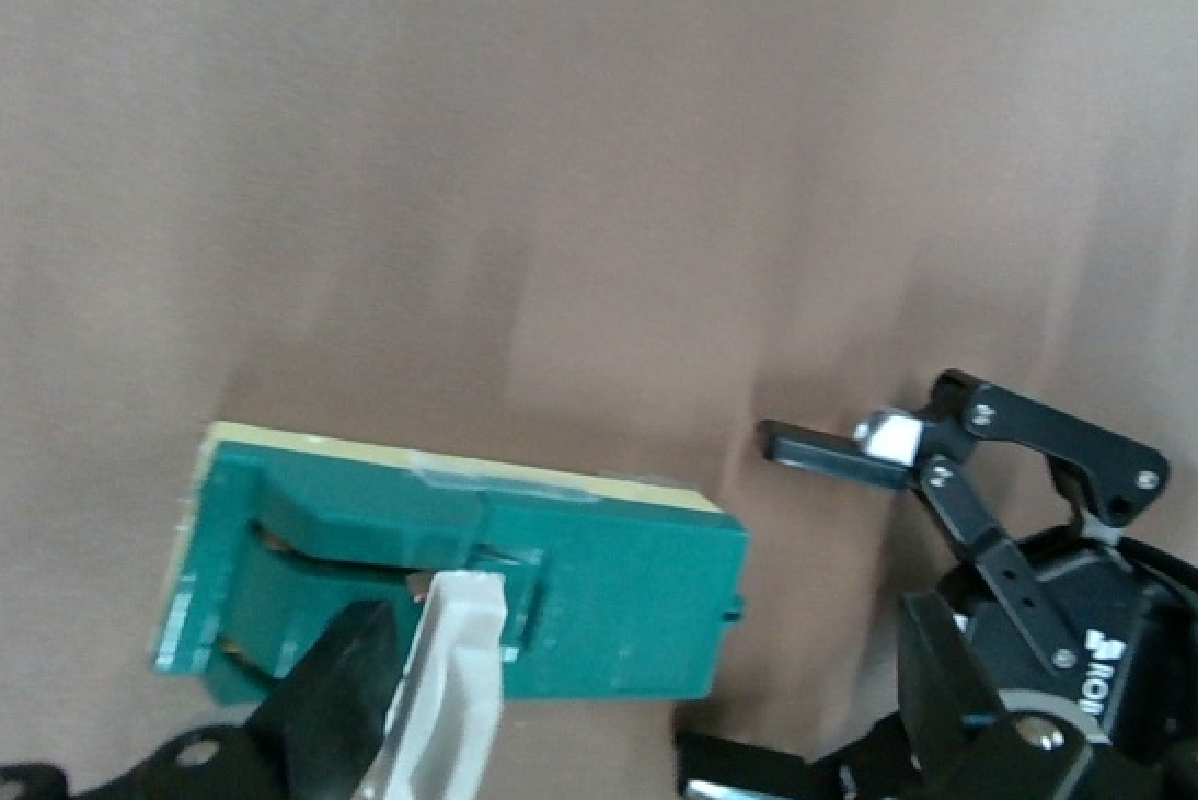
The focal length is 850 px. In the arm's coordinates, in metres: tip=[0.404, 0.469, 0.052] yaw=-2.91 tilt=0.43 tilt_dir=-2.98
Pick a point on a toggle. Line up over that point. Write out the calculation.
Toggle: at (450, 695)
Where the gripper would land: (608, 561)
Gap right in the picture: about -0.042 m
Gap up in the picture: about 0.007 m (measured in the arm's xy plane; from this camera angle, the point appears below the landing spot)
Picture right, in the arm's axes = (cos(yaw), sin(yaw)) = (cos(-2.91), sin(-2.91)) = (-0.973, -0.230)
Picture up, in the arm's axes = (-sin(yaw), cos(yaw)) = (0.230, -0.973)
Move = gap right * picture right + gap up * picture up = -0.042 * (-0.973, -0.230) + 0.007 * (0.230, -0.973) = (0.042, 0.003) m
New position = tip + move = (0.404, 0.469) + (0.042, 0.003) = (0.446, 0.472) m
Distance to move = sqrt(0.042^2 + 0.003^2) = 0.042 m
Lined up already (within 0.02 m)? 0.042 >= 0.02, so no
